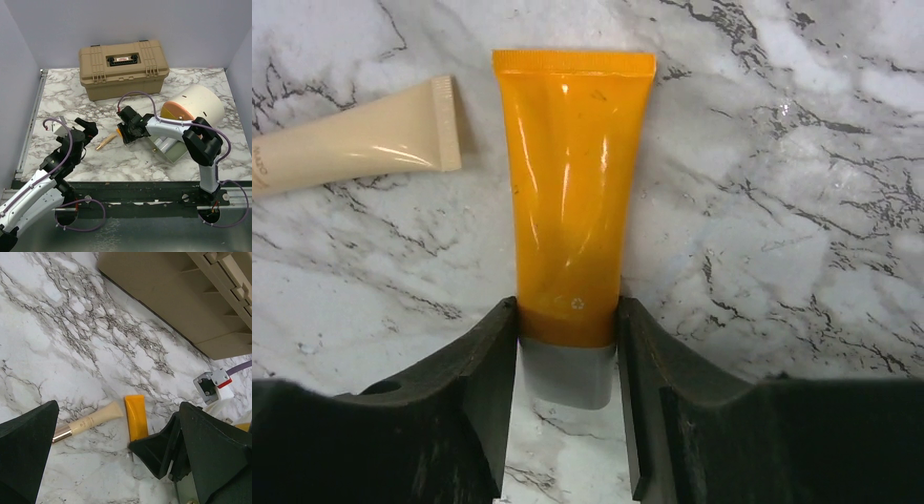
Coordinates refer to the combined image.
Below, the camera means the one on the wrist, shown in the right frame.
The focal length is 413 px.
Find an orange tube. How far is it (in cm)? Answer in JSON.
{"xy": [574, 179], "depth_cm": 11.8}
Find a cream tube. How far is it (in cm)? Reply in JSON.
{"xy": [357, 142], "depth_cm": 12.6}
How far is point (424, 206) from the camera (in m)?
0.146
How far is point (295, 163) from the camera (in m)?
0.128
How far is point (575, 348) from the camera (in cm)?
13.5
